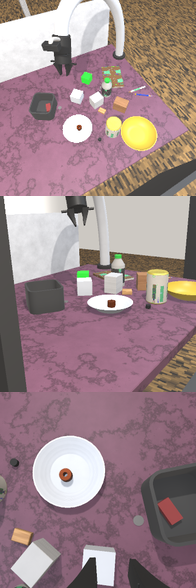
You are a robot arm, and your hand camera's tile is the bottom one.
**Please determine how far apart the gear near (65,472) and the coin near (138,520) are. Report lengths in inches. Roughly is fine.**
7 inches

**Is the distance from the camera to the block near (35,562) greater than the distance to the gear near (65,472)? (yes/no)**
no

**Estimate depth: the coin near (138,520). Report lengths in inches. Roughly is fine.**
17 inches

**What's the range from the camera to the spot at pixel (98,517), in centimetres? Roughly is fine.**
43 centimetres

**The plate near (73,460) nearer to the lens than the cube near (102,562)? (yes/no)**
no

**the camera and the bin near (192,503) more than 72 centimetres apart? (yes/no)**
no

